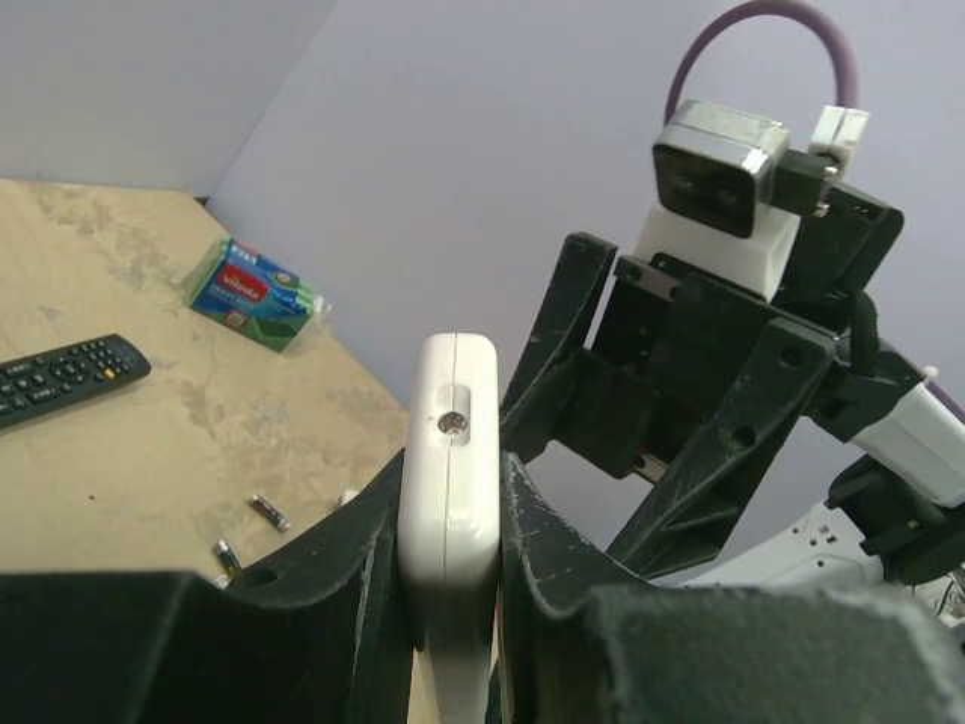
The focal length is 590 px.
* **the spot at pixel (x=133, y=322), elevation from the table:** 0.000 metres
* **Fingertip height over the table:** 0.323 metres
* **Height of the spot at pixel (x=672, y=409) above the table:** 0.349 metres
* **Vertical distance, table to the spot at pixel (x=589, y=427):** 0.315 metres
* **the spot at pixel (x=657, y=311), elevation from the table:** 0.373 metres
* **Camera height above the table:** 0.393 metres
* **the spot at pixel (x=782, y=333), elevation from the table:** 0.401 metres
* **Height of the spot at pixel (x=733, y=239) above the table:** 0.414 metres
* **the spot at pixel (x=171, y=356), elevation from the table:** 0.000 metres
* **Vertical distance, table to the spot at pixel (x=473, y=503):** 0.345 metres
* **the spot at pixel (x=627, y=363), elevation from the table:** 0.348 metres
